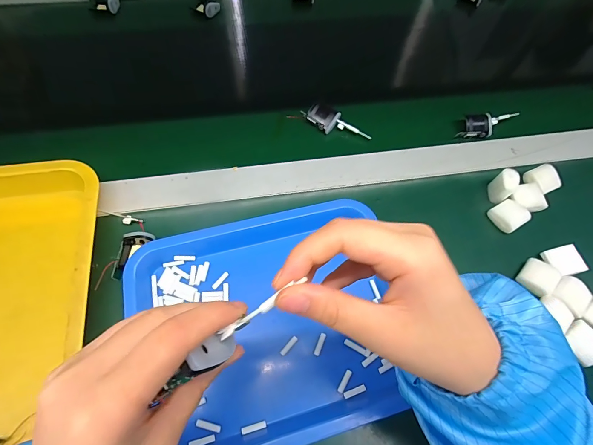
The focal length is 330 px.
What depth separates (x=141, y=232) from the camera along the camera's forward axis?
0.368m

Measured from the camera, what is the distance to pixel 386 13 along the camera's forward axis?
0.745m

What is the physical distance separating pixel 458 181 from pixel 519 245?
10.8cm

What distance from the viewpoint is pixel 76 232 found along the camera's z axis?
0.349 metres

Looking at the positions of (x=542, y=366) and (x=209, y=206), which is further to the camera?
(x=209, y=206)

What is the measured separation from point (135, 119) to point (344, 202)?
541mm

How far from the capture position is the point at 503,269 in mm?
410

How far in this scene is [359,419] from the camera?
31.0 centimetres

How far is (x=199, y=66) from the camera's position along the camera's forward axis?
2.261 feet

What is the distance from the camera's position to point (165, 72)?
0.673 metres

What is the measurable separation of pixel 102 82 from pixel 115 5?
14.2 cm

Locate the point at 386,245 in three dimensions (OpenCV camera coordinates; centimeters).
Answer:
(4.0, 1.0, 14.6)

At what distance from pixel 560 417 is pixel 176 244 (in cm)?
35.0

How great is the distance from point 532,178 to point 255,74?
0.595m

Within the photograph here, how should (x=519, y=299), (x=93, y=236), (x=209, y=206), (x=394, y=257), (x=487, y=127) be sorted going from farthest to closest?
1. (x=487, y=127)
2. (x=209, y=206)
3. (x=93, y=236)
4. (x=519, y=299)
5. (x=394, y=257)

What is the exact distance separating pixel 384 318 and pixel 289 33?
74.8 centimetres

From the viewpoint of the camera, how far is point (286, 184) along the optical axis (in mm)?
426

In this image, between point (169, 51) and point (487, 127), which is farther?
point (169, 51)

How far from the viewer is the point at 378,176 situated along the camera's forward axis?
447mm

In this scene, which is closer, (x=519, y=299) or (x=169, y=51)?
(x=519, y=299)

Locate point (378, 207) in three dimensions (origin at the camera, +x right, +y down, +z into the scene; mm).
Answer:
(110, -20, 435)

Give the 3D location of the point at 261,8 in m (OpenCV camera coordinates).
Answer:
(-0.072, -0.438, 0.666)

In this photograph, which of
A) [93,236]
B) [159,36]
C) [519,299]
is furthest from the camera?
[159,36]
